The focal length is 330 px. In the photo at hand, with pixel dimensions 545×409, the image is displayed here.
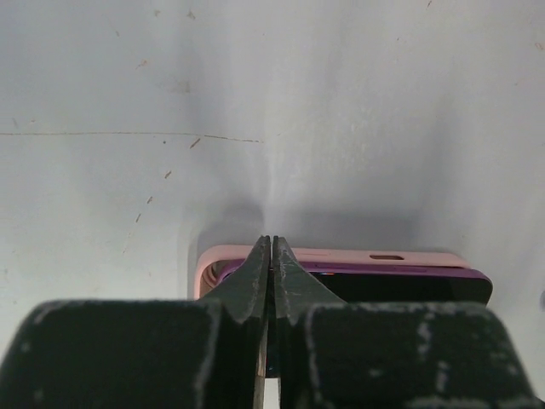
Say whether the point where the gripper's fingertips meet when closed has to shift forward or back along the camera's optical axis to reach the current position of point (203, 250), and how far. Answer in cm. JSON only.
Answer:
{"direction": "forward", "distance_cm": 1.9}

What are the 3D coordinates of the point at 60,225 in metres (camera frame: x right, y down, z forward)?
(-0.101, 0.011, 0.155)

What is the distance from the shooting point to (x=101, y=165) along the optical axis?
0.484 feet

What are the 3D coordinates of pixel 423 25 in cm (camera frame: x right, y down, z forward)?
(6.4, -7.6, 14.2)

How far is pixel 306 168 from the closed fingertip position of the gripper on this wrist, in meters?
0.039

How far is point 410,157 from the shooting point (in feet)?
0.536

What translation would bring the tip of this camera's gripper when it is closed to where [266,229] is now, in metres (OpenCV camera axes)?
(-0.002, -0.004, 0.019)

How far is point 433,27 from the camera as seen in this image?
14.2 cm

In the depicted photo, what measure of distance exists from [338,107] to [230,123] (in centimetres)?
4.9

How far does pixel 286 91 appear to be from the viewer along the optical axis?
0.145 metres

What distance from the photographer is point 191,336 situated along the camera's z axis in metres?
0.033

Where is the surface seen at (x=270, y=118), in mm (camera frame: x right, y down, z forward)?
(-2, -38, 149)

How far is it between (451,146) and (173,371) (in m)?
0.171

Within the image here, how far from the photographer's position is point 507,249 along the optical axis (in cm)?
19.1

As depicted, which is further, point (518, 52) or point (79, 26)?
point (518, 52)

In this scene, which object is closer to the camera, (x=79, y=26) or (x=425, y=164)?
(x=79, y=26)

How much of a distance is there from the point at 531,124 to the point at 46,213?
239 millimetres

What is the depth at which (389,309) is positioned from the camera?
3.4 centimetres

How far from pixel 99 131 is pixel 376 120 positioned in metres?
0.124

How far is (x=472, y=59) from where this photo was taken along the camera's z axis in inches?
5.87

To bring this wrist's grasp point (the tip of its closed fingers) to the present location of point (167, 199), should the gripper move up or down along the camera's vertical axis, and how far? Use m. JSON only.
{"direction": "up", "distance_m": 0.019}

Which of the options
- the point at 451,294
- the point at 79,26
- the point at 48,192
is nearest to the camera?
the point at 79,26

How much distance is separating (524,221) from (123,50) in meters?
0.221

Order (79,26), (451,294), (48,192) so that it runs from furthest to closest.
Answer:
(451,294), (48,192), (79,26)

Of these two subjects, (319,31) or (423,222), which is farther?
(423,222)

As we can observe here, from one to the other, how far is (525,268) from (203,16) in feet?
0.735

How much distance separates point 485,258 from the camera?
7.57 inches
